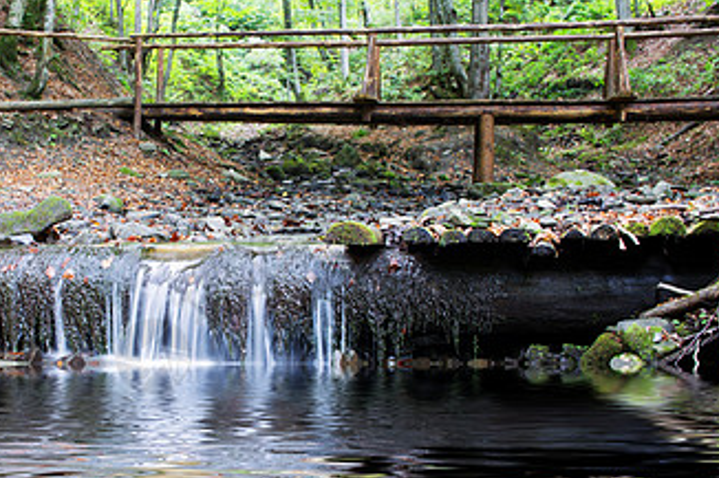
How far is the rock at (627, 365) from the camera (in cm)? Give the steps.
Edge pixels: (608, 363), (645, 363)
Actual span ≈ 28.7 cm
Span in the image = 645 − 608 = 37 px
Focal length ≈ 790 px
Distance = focal length × actual span / span in the image = 790 × 28.7 / 37 = 612.8 cm
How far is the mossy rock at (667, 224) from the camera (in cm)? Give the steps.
Edge pixels: (648, 227), (686, 226)
Actual span ≈ 29.0 cm
Span in the image = √((686 − 648)² + (227 − 226)²) = 38 px
Distance = focal length × actual span / span in the image = 790 × 29.0 / 38 = 602.9 cm
